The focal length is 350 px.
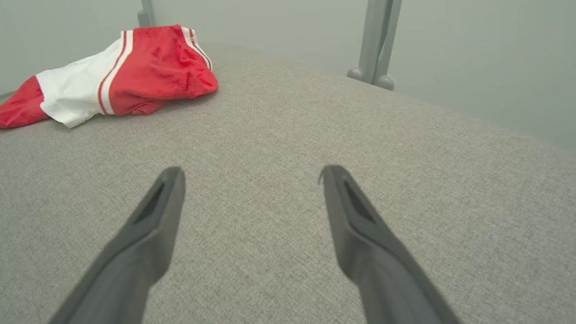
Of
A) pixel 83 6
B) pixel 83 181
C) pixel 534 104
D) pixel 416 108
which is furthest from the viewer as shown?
pixel 83 6

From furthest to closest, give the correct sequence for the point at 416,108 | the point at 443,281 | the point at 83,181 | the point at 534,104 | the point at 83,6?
the point at 83,6, the point at 534,104, the point at 416,108, the point at 83,181, the point at 443,281

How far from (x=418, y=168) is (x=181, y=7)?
35.26 inches

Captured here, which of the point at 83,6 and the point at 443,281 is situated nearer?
the point at 443,281

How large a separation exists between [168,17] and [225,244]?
0.986 metres

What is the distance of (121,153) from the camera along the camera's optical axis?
311 millimetres

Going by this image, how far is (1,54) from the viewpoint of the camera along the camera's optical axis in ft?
2.704

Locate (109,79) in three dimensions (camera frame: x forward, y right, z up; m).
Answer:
(0.344, -0.185, 0.086)

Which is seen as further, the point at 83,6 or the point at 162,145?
the point at 83,6

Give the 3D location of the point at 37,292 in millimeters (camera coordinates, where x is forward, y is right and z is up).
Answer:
(215, -166, -88)

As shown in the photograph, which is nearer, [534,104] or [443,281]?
[443,281]

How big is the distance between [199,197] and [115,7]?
0.988 m

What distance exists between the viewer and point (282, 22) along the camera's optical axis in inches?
30.09

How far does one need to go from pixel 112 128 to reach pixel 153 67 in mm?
78

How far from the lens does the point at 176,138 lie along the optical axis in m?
0.325

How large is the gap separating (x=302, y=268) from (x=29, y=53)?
1.042m

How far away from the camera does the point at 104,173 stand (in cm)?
29.0

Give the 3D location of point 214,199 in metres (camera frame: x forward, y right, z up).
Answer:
(0.260, -0.054, -0.028)

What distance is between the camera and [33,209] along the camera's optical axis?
0.267 metres

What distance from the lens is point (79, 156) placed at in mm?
310

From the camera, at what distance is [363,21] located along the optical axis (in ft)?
2.134

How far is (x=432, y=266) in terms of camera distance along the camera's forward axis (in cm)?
21.9

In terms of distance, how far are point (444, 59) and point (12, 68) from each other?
1044 millimetres
